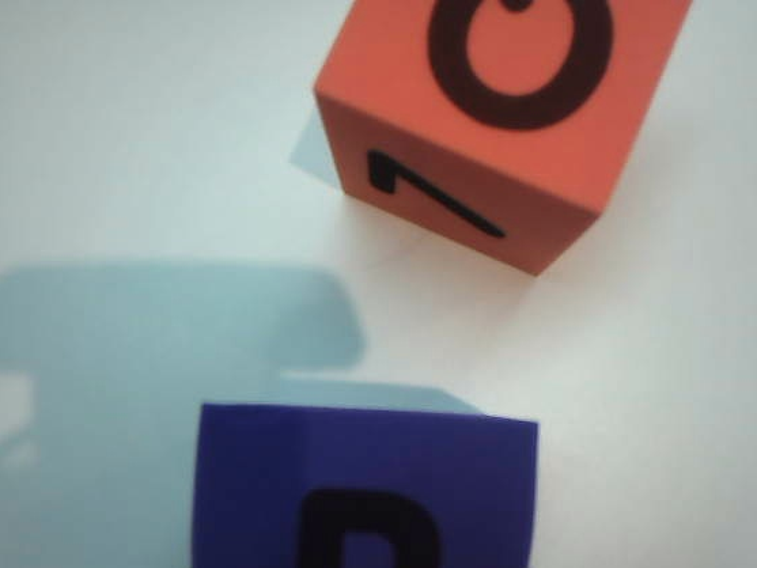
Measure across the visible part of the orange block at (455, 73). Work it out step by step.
Real size ≈ 4.9 cm
Endpoints: (343, 27), (631, 145)
Size in pixels = sqrt((631 - 343)^2 + (145 - 27)^2) = 311 px
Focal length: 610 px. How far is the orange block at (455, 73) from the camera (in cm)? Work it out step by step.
Distance = focal length * real size / size in pixels = 610 * 4.9 / 311 = 9.6 cm
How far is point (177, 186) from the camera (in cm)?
14.6
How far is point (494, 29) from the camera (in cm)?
9.9
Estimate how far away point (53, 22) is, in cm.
14.9
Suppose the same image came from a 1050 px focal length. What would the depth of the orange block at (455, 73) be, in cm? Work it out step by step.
Distance = focal length * real size / size in pixels = 1050 * 4.9 / 311 = 16.5 cm
